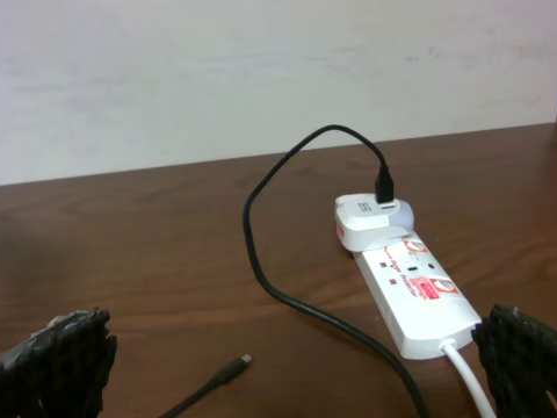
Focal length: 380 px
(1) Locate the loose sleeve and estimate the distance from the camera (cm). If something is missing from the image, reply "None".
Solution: None
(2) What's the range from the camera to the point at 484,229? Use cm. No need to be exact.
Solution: approximately 40 centimetres
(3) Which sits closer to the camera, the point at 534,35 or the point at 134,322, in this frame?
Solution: the point at 134,322
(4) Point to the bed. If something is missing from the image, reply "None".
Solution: None
